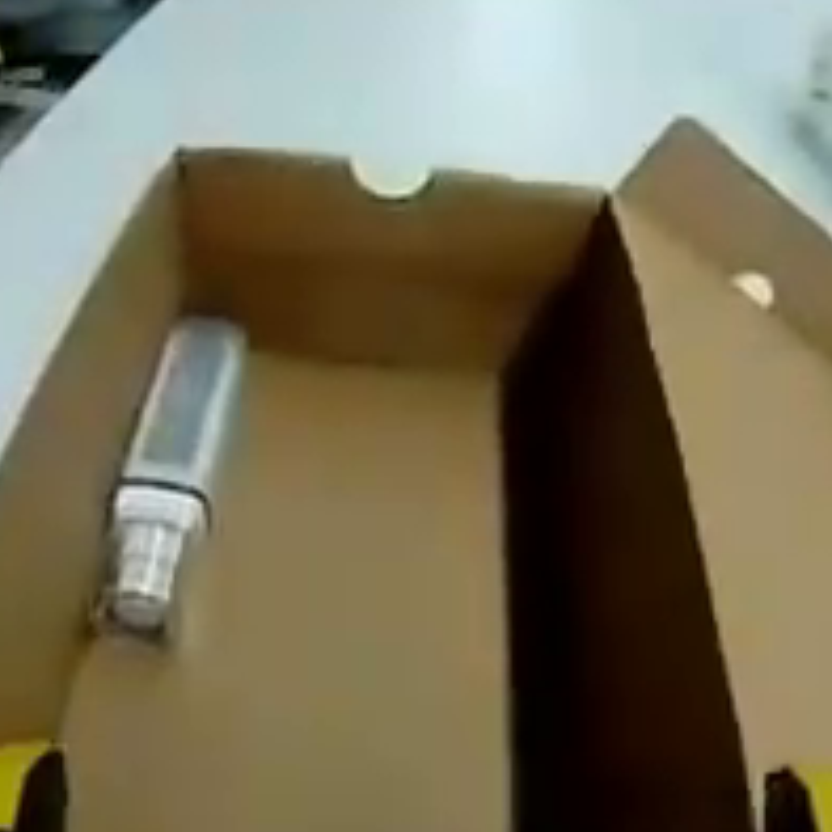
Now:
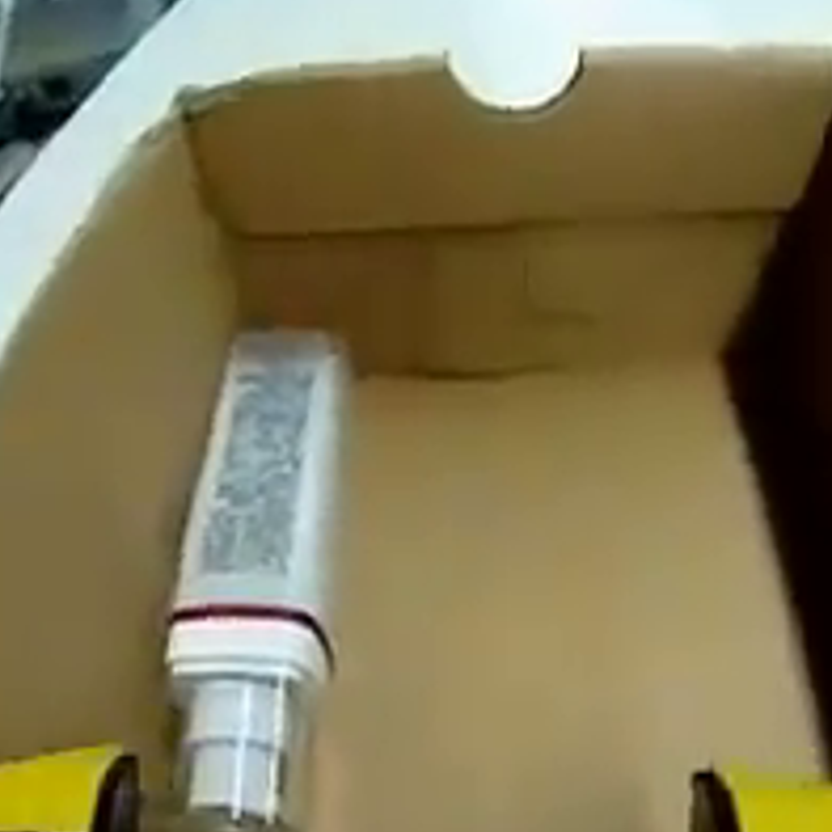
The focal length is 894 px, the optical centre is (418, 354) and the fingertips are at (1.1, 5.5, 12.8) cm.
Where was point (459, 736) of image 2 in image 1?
[285, 590]
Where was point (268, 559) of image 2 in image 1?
[182, 457]
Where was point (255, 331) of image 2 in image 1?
[195, 316]
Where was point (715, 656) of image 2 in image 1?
[454, 584]
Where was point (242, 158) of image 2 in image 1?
[212, 200]
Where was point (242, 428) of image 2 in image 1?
[177, 376]
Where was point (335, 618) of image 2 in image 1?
[218, 502]
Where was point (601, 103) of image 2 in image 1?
[441, 204]
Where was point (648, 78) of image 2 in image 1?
[473, 193]
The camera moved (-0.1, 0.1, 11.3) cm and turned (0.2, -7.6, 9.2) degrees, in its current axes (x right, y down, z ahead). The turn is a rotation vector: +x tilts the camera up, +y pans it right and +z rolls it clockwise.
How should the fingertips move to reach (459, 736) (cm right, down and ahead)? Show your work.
Match in image 1: (285, 590)
Lens distortion: too large to triangulate
Depth ~ 15.7 cm
Right of the camera ~ 0.8 cm
Down from the camera ~ 7.2 cm
From the fingertips = (right, down, depth) - fingertips = (0.8, 7.2, 15.7) - (1.1, 5.5, 12.8) = (-0.3, 1.7, 2.9) cm
Between the fingers? no
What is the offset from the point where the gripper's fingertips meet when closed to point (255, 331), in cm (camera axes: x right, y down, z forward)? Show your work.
Match in image 1: (195, 316)
Lens distortion: too large to triangulate
Depth ~ 22.6 cm
Right of the camera = (x - centre x) * depth / focal length = (255 - 418) * 22.6 / 894 = -4.1 cm
Down from the camera = (y - centre y) * depth / focal length = (331 - 354) * 22.6 / 894 = -0.6 cm
From the fingertips = (right, down, depth) - fingertips = (-4.1, -0.6, 22.6) - (1.1, 5.5, 12.8) = (-5.2, -6.1, 9.8) cm
Between the fingers? no
